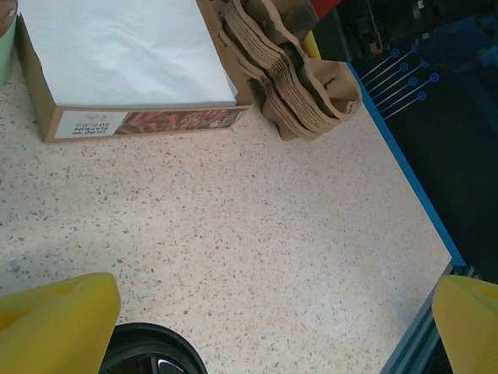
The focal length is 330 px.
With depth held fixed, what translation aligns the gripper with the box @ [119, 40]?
left 0.167 m; up 0.038 m
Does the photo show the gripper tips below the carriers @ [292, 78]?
yes
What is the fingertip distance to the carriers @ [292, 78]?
0.350 m
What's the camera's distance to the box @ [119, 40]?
0.347 m
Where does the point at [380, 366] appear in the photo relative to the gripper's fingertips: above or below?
below
